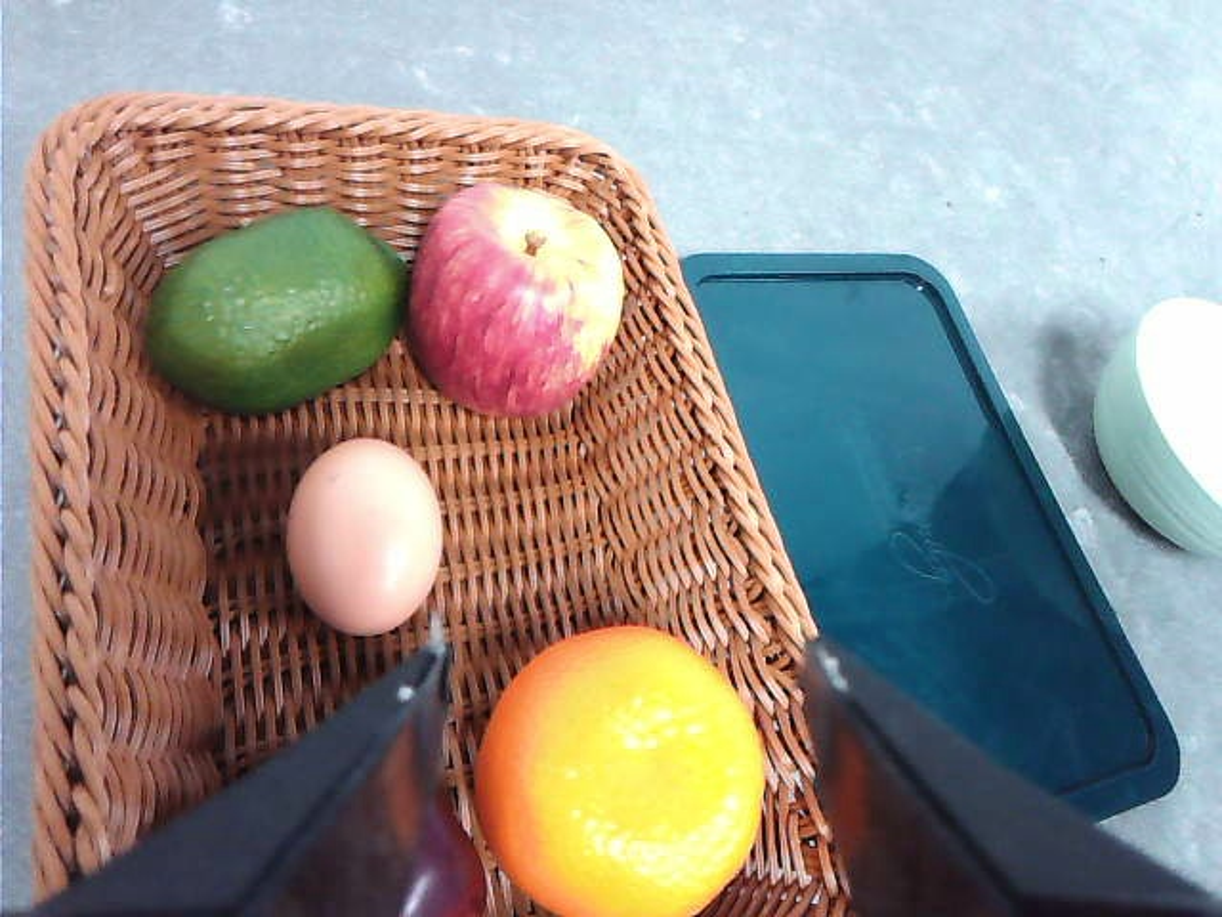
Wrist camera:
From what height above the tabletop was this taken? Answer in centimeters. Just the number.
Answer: 28.5
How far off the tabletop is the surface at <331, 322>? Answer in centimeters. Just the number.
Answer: 5.5
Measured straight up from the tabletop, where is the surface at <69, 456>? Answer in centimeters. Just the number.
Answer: 6.5
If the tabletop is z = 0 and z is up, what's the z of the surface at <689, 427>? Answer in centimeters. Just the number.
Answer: 5.4
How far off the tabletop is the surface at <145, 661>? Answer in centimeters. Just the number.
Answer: 4.3
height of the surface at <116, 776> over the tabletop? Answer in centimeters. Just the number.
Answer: 5.7
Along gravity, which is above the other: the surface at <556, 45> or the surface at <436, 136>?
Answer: surface at <436, 136>
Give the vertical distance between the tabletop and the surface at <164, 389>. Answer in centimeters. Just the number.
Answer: 2.9
